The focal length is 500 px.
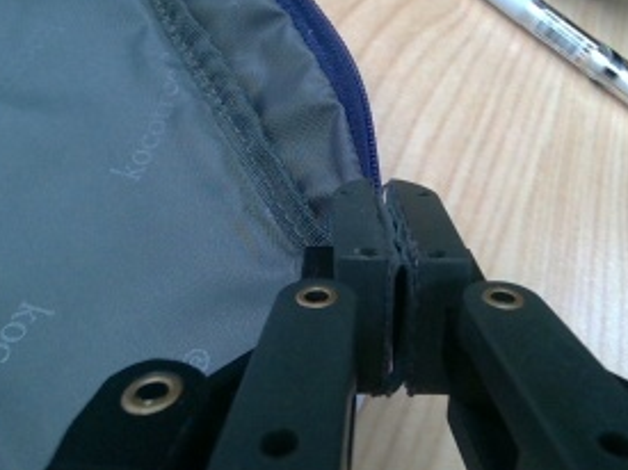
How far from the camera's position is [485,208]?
0.152 meters

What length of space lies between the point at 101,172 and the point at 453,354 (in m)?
0.114

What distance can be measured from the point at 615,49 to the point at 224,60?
0.150m

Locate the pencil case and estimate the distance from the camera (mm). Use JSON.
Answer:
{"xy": [71, 185], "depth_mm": 145}

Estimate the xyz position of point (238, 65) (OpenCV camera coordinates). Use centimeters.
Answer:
(-2.5, -5.7, 16.6)

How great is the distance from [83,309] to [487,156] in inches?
5.02

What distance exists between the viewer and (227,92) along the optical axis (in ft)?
0.528

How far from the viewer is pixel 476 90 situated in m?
0.173

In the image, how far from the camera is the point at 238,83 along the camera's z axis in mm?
163

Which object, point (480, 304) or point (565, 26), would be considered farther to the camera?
point (565, 26)

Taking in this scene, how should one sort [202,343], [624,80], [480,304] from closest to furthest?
1. [480,304]
2. [202,343]
3. [624,80]

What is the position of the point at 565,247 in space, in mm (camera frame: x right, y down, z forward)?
(78, 4, 148)

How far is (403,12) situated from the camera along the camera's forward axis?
188 millimetres

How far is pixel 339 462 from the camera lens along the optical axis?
1.94 inches

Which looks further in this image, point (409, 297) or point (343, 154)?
point (343, 154)

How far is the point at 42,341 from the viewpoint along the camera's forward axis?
0.120 metres

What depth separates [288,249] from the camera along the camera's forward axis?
13.3 cm

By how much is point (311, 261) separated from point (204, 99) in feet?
0.290
